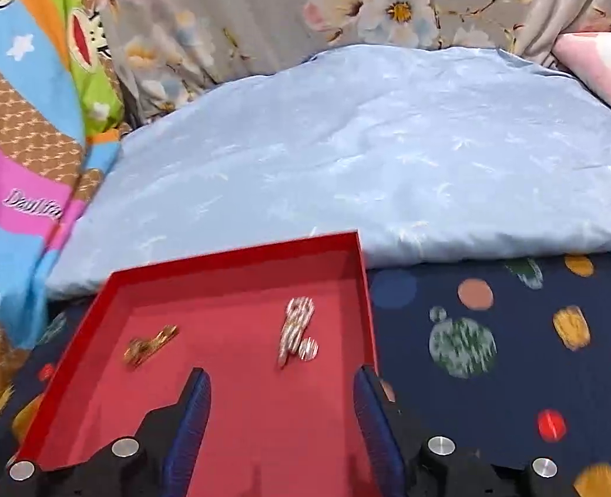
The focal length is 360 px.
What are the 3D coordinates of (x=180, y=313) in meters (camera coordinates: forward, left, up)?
(0.325, 0.117, -0.060)

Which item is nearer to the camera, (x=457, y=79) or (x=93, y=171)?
(x=93, y=171)

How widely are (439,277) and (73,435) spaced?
1.099 ft

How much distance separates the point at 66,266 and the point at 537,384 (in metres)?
0.499

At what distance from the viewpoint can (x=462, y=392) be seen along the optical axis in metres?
0.210

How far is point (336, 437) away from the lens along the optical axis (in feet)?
0.667

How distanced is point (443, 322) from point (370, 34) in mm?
904

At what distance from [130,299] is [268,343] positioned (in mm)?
163

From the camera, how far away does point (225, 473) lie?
7.60 inches

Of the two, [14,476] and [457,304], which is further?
[457,304]

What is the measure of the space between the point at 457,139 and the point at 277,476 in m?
0.459

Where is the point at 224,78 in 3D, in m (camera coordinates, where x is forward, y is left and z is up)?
(0.999, 0.234, 0.520)

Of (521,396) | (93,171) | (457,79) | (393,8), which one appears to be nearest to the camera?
(521,396)

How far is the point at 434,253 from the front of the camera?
0.299 m

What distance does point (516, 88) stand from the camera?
67.8cm

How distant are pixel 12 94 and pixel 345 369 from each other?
29.52 inches

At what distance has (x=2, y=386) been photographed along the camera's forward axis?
0.924ft

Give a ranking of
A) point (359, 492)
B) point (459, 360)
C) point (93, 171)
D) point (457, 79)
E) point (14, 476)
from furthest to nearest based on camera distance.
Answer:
1. point (457, 79)
2. point (93, 171)
3. point (459, 360)
4. point (359, 492)
5. point (14, 476)

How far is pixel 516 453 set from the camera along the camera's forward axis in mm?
165

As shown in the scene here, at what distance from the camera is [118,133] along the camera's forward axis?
30.21 inches

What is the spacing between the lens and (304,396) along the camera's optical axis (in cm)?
23.3

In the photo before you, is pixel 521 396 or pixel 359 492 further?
pixel 521 396

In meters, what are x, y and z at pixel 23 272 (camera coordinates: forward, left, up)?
(0.357, 0.353, -0.020)
